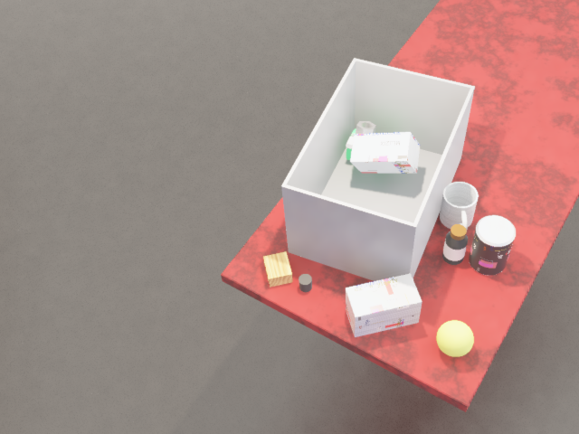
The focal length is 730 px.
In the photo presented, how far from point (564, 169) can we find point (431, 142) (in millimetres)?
294

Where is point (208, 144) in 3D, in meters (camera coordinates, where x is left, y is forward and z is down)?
(0.314, 2.837, -0.283)

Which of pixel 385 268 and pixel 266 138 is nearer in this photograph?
pixel 385 268

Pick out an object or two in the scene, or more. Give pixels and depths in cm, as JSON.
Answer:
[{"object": "mug", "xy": [458, 198], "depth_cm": 157.8}, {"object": "box", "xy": [383, 305], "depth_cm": 136.8}, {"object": "bottle", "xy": [455, 245], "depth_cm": 145.6}, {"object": "block", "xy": [278, 268], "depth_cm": 148.8}]

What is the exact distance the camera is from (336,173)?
1669mm

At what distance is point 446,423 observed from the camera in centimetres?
212.0

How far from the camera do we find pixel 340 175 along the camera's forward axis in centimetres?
166.3

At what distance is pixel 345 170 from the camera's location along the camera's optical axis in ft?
5.486

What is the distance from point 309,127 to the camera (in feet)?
9.373

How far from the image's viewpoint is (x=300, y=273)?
1515 millimetres

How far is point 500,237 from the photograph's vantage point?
140.8 cm

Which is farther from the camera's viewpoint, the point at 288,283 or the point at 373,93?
the point at 373,93

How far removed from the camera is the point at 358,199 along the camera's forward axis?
1.620 meters

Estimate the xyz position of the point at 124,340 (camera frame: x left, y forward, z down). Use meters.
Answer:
(0.530, 2.339, 0.397)

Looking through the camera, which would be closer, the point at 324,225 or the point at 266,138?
the point at 324,225

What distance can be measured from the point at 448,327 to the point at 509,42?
2.932ft

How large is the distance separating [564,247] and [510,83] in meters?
0.858

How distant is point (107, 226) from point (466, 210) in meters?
1.511
